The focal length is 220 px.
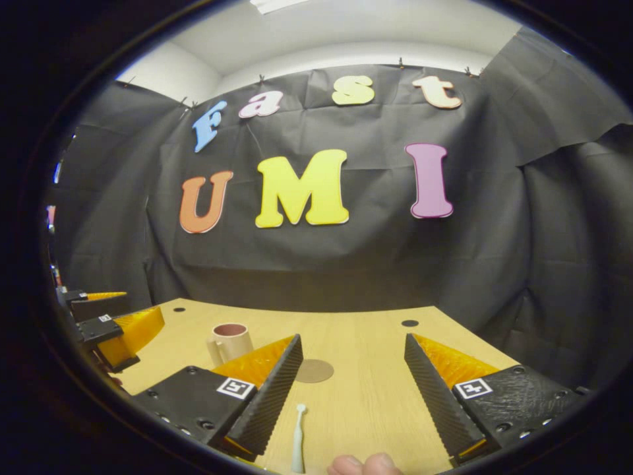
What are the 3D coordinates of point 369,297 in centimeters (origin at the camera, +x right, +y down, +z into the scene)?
(17.2, 22.9, 66.2)

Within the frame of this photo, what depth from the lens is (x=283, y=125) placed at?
809 millimetres

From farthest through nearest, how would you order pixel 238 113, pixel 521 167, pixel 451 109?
pixel 238 113 → pixel 451 109 → pixel 521 167

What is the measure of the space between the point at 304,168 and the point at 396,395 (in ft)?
2.629

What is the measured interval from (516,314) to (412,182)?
70.6 cm

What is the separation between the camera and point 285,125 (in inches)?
31.83

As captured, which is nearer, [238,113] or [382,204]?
[382,204]

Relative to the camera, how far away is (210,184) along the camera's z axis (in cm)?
85.3

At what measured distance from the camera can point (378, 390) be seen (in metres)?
0.250

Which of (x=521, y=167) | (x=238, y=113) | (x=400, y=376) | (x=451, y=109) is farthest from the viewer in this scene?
(x=238, y=113)

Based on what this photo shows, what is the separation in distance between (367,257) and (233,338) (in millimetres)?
485

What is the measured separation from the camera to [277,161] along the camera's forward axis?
0.787m

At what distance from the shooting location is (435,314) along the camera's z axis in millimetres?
541

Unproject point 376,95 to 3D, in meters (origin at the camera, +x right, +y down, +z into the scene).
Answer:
(0.227, -0.736, 0.730)

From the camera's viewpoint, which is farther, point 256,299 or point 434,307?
point 256,299

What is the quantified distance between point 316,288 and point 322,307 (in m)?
0.078

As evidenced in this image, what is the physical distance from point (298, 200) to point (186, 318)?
624mm

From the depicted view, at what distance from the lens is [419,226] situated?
61.5 centimetres

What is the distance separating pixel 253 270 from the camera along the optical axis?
0.744m

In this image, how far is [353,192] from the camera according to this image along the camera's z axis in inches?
27.22

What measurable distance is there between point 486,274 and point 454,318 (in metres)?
0.211

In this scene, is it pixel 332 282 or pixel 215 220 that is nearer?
pixel 332 282

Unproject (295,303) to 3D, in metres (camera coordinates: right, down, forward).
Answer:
(-0.082, 0.259, 0.713)
